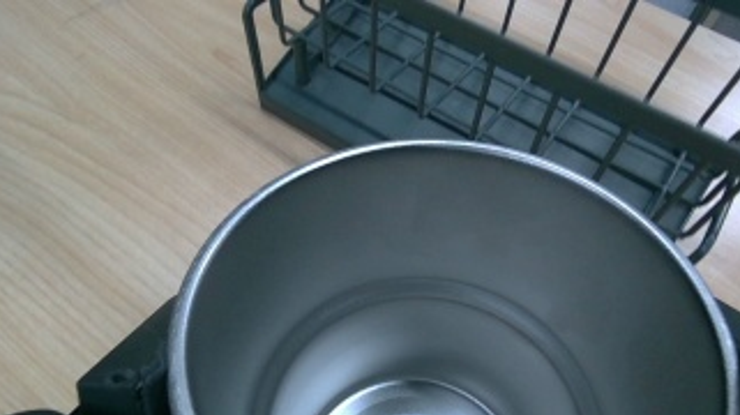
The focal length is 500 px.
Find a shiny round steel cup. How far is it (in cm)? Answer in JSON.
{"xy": [452, 372], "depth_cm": 13.0}
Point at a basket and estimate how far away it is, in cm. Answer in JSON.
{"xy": [669, 116], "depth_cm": 15.7}
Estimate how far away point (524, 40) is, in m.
0.339
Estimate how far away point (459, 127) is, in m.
0.266
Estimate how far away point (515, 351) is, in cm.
10.8
